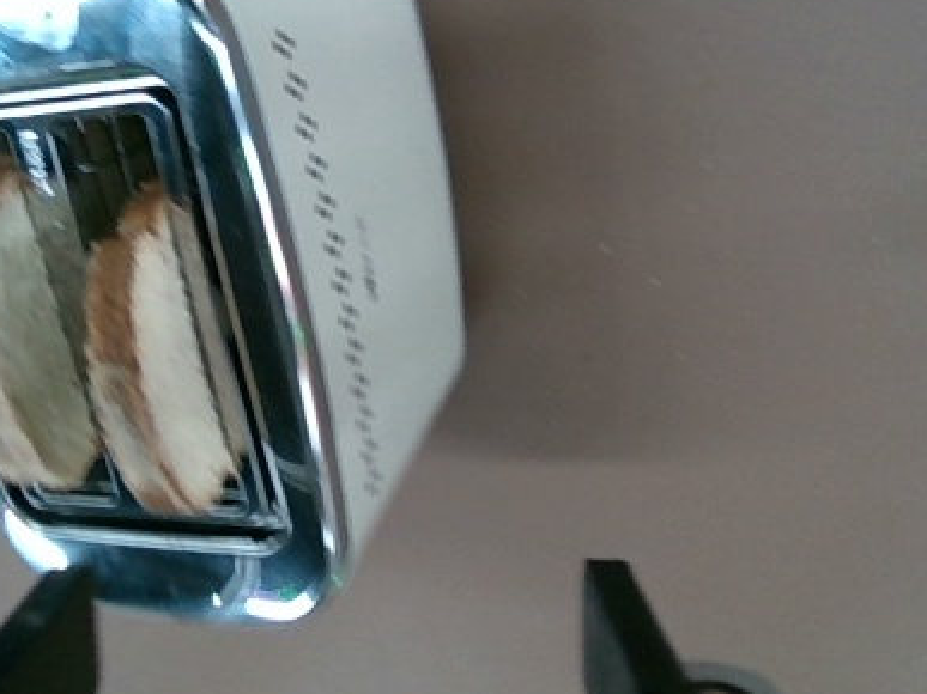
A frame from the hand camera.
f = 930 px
Q: How should I move, left or right, to get my gripper in line with the toaster?
A: Left.
Q: I need to center on the slice seen at (1, 350). Shift left or right?
A: Left.
Q: Tell me whether the toaster is above or below the gripper axis in the wrist view, and how far. No need to be exact.
A: 106 millimeters up.
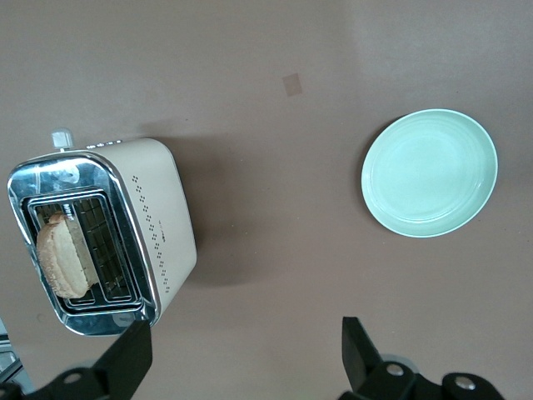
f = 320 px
Q: How should I move, left or right, to get my gripper in line with the pale mint-green plate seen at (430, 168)?
A: Right.
Q: I need to center on the toaster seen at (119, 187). Shift left or right?
A: Left.
Q: Tell me whether the toaster is above or below the gripper axis in the wrist view, and how far. No need to be exact.
A: 62 millimeters up.
